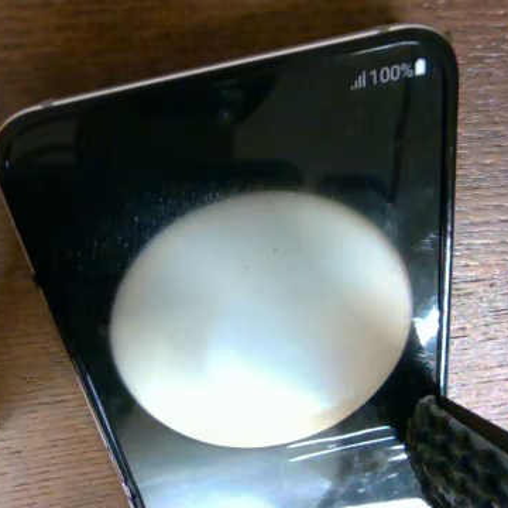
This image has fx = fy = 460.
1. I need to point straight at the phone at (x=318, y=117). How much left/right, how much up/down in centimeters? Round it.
Right: 2 centimeters / up: 6 centimeters
